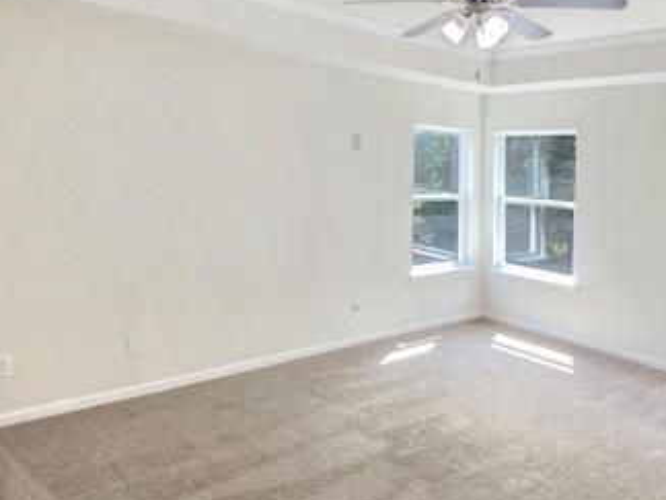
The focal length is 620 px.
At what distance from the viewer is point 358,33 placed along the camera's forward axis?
14.6 ft

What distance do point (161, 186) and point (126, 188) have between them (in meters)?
0.23

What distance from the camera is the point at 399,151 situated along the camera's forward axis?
17.7ft

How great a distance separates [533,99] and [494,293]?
1.92m

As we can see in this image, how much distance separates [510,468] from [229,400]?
1789 millimetres

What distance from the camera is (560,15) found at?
3992 mm

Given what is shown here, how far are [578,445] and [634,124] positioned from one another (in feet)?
9.05

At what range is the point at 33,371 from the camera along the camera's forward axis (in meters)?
3.68

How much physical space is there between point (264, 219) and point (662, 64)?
10.0ft

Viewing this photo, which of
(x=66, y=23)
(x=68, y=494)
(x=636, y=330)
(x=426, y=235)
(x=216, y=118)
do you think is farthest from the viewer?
(x=426, y=235)

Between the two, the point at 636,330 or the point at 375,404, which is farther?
the point at 636,330

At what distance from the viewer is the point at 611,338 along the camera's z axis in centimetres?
521

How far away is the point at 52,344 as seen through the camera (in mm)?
3734

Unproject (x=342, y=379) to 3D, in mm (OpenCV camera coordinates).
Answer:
(72, 908, 4465)

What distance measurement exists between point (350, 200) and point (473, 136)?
171cm

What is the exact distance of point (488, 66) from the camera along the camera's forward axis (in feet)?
17.7

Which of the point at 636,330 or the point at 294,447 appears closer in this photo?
the point at 294,447

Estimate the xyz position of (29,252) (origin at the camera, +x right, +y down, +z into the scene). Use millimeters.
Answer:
(-1731, 2, 3584)

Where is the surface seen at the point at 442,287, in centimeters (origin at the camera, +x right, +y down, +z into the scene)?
(106, 34, 594)

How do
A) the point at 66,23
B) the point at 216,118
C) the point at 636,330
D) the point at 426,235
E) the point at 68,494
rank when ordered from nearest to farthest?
1. the point at 68,494
2. the point at 66,23
3. the point at 216,118
4. the point at 636,330
5. the point at 426,235

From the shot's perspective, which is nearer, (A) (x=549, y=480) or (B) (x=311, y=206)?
(A) (x=549, y=480)

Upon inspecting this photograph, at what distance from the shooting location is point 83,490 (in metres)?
2.95

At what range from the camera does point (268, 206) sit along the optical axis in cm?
458
